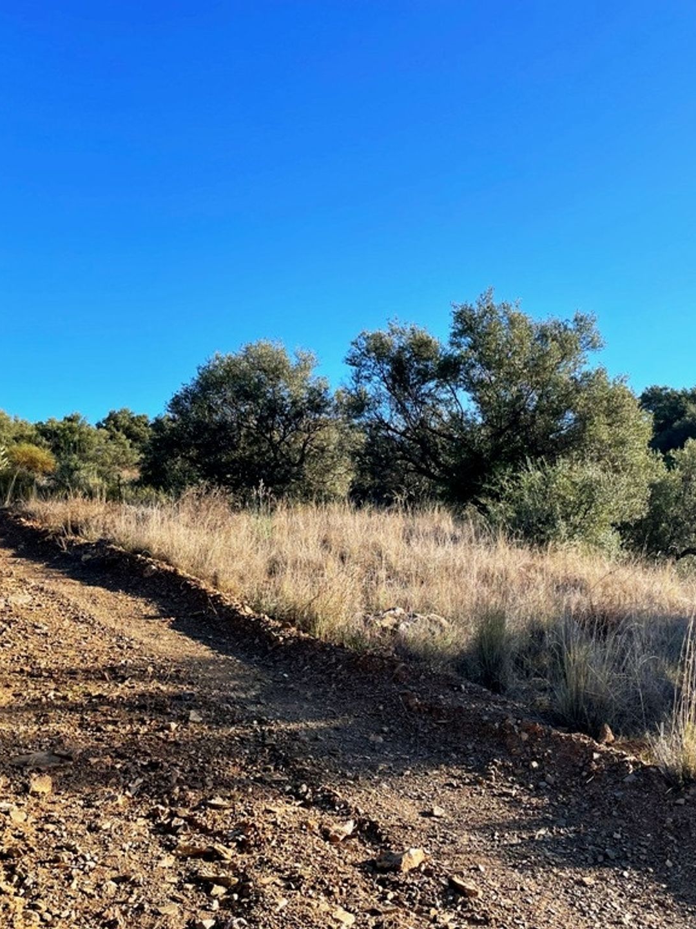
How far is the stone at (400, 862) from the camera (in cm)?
303.7
